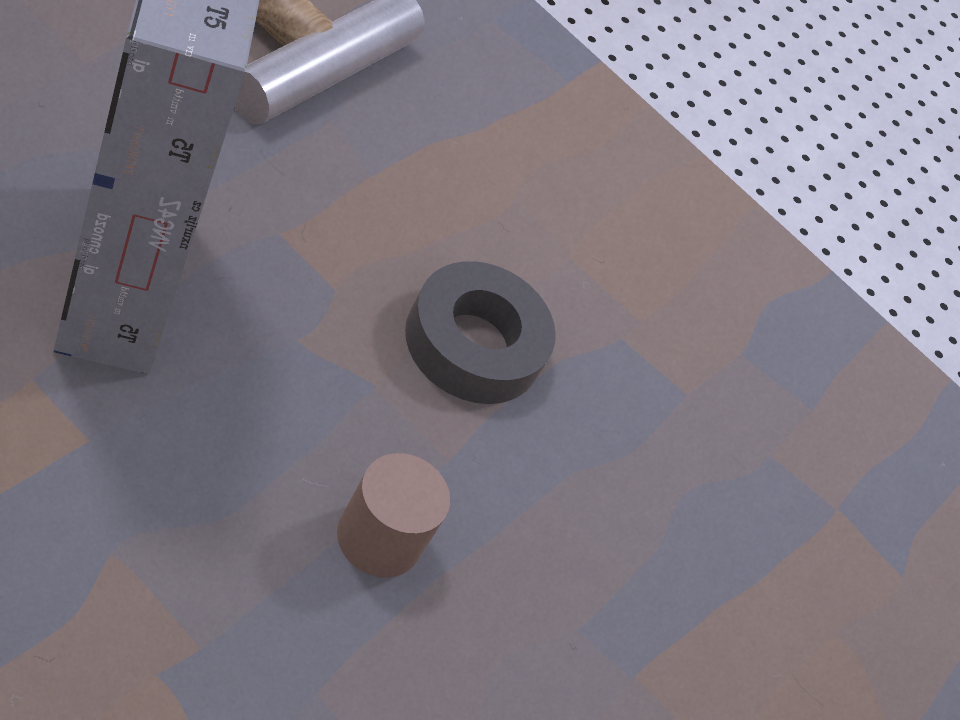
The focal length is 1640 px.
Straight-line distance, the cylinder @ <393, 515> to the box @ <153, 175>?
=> Approximately 0.157 metres
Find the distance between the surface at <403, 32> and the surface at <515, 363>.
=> Approximately 0.196 metres
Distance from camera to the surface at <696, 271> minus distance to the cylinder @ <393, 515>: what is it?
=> Approximately 0.185 metres
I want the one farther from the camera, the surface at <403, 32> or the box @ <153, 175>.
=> The surface at <403, 32>
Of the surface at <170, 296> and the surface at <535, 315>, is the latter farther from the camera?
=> Yes
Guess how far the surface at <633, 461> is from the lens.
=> Approximately 0.727 metres
